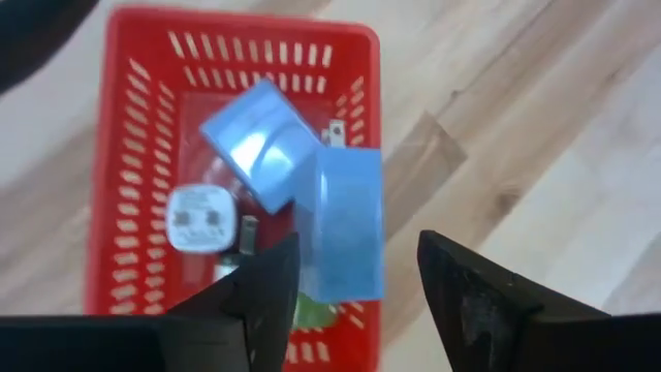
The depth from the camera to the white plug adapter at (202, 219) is fifteen centimetres.
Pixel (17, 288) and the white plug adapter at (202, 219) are eleven centimetres apart.
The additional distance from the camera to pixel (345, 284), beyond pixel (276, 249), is three centimetres.
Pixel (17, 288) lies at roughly seventeen centimetres from the camera.
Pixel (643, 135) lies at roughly twenty-three centimetres from the camera.
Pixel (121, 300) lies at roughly fourteen centimetres from the camera.
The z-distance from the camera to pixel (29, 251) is seventeen centimetres.
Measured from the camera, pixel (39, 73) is eighteen centimetres away.
